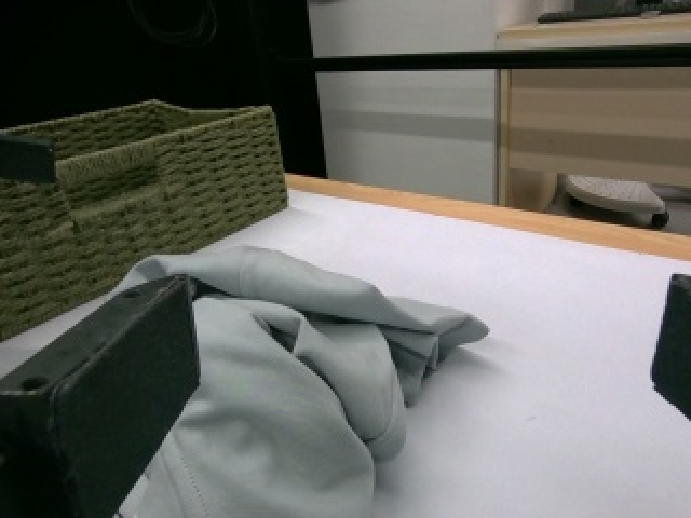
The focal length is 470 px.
1. How far does the spot at pixel (212,132) lie from the point of view of this shot, in cm? Digits only.
47.7
2. Camera distance of the spot at pixel (376,251), in cm? Digits only.
43.7
3. Nearer to camera: the spot at pixel (398,171), or the spot at pixel (417,404)?
spot at pixel (417,404)
